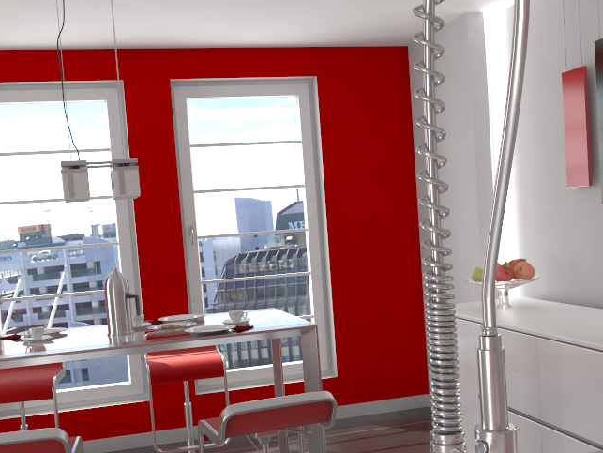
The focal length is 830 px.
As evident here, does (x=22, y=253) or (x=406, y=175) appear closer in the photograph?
(x=22, y=253)

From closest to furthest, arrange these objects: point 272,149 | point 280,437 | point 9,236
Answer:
point 280,437 → point 9,236 → point 272,149

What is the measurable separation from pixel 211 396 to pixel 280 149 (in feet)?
5.80

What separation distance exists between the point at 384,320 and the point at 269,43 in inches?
81.5

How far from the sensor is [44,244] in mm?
5462

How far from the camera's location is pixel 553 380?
3449mm

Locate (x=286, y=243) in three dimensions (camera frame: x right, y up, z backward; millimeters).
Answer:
(-105, -120, -5865)

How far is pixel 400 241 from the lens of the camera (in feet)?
19.5

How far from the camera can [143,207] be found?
18.0 feet

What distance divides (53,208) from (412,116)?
254 cm

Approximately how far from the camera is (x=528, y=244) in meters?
4.91

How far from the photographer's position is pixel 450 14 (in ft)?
16.7

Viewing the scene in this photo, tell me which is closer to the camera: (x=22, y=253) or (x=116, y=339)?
(x=116, y=339)

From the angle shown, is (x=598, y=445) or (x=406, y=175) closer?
(x=598, y=445)

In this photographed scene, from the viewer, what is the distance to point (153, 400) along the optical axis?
550 cm

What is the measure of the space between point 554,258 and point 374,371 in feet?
5.81

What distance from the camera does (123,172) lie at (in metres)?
3.44

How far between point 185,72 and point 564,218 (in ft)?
8.61

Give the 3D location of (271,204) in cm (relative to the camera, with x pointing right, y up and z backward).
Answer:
(-21, 15, -584)

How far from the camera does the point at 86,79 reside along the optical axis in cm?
542

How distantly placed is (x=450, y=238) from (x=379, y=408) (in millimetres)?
1359

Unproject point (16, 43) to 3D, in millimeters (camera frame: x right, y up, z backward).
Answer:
(-1715, 1098, -5151)

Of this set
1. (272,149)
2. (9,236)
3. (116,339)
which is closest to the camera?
(116,339)
